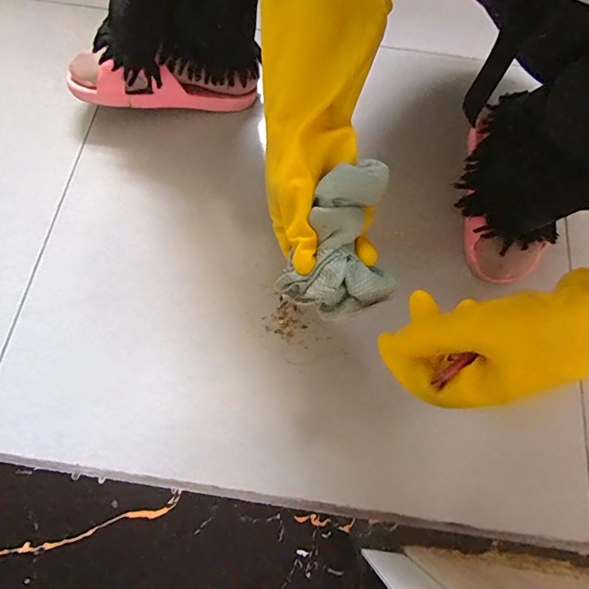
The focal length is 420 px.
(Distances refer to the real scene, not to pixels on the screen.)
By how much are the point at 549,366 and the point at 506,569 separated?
21.7 cm

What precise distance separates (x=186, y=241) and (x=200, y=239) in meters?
0.016

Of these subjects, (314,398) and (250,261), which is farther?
(250,261)

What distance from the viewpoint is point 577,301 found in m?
0.258

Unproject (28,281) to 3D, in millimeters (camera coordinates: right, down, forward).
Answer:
(-290, -14, 455)

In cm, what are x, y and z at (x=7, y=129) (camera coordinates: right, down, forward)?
(-35.6, -20.5, 51.9)

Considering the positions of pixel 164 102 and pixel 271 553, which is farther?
pixel 164 102

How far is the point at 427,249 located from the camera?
475mm

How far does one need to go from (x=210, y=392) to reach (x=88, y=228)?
0.237 metres

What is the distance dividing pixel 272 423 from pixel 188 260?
0.659 ft

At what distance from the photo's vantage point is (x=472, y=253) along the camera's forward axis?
18.00 inches

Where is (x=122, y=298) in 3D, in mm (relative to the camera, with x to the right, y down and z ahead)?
(-187, 5, 454)

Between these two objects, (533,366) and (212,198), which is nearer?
(533,366)

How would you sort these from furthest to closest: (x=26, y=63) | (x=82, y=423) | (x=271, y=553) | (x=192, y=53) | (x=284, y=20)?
(x=26, y=63) > (x=192, y=53) > (x=82, y=423) > (x=271, y=553) > (x=284, y=20)

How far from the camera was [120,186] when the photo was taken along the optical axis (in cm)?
49.4

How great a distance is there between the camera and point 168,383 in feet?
1.399

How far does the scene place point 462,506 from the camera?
393mm

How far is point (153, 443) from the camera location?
1.321 ft

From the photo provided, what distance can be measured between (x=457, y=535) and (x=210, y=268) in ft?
1.182

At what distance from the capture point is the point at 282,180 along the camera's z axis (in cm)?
32.2

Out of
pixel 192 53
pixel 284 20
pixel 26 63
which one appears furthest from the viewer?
pixel 26 63

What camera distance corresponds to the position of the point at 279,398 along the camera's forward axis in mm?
425

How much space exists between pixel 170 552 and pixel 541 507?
345 mm
